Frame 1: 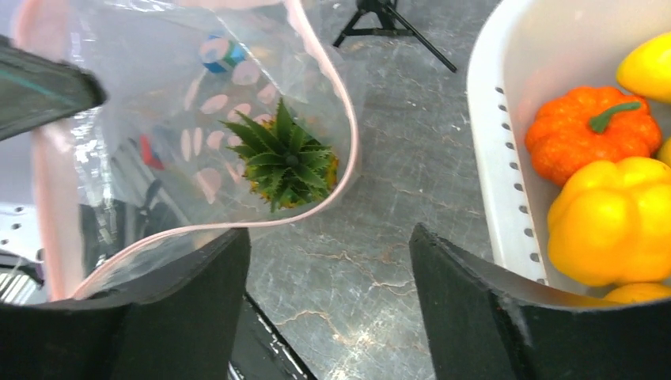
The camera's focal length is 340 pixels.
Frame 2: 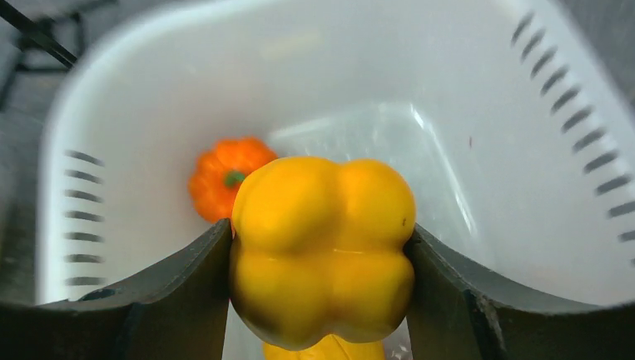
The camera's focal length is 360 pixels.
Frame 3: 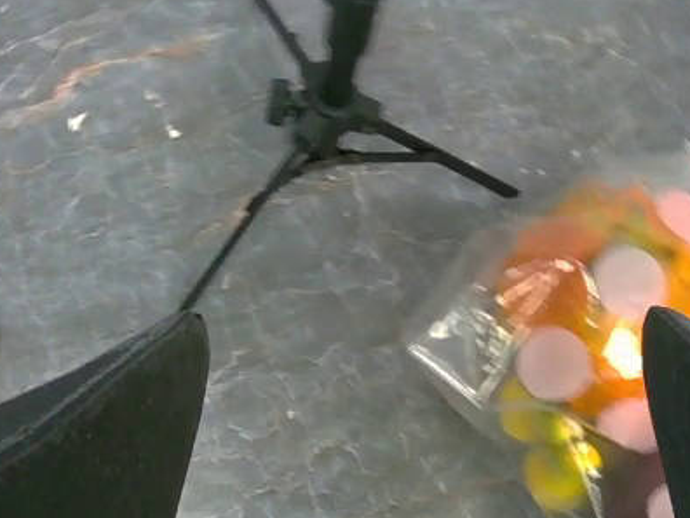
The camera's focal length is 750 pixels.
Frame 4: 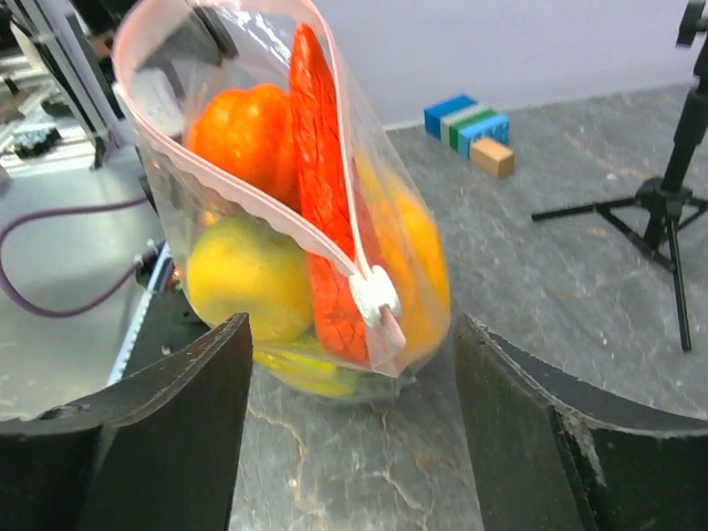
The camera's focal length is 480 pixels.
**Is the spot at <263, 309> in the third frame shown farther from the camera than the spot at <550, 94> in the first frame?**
yes

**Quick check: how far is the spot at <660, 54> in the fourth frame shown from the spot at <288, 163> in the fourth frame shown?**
71.8 cm

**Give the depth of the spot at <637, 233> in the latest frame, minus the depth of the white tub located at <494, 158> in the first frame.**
25.0 cm

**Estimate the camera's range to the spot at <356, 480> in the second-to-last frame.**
36.3 cm

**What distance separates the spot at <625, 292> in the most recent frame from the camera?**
40.5 cm

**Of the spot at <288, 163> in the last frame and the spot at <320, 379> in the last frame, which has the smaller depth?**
the spot at <288, 163> in the last frame

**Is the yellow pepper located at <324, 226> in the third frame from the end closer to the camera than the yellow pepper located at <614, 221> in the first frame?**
yes

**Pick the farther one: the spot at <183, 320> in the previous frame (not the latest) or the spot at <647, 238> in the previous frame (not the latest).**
the spot at <647, 238> in the previous frame (not the latest)

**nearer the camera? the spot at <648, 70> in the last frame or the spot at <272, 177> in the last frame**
the spot at <272, 177> in the last frame

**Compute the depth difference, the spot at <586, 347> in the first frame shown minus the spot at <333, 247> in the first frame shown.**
-32.2 cm

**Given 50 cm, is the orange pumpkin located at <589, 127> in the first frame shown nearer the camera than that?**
yes

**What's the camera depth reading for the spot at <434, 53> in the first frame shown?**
37.4 cm

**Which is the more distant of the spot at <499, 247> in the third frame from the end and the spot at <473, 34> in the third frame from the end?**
the spot at <499, 247> in the third frame from the end

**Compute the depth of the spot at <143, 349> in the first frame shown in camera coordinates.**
6.6 cm

